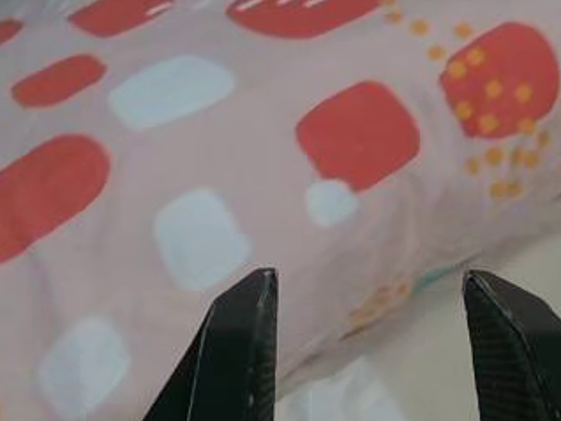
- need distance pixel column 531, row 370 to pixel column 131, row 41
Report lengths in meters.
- 0.353m
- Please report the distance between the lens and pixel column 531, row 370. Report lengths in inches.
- 3.3in
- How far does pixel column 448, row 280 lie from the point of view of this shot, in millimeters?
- 427mm
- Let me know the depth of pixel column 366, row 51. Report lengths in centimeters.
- 37.1cm
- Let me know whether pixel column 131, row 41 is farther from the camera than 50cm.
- No
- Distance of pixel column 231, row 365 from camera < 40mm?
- No
